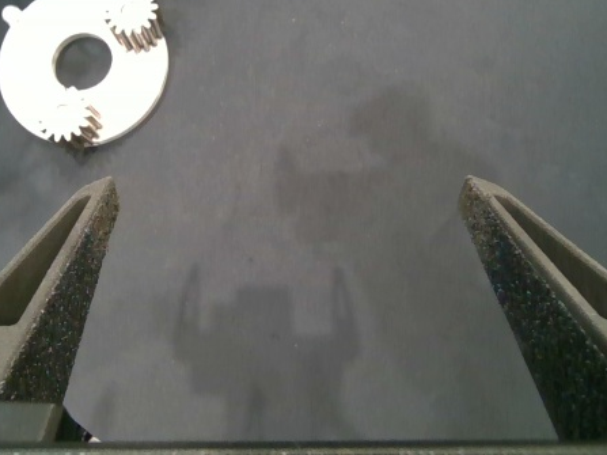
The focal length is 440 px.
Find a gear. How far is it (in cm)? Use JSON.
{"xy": [131, 21], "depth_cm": 33.4}
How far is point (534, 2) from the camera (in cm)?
35.3
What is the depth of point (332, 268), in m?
0.330
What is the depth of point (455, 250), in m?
0.328
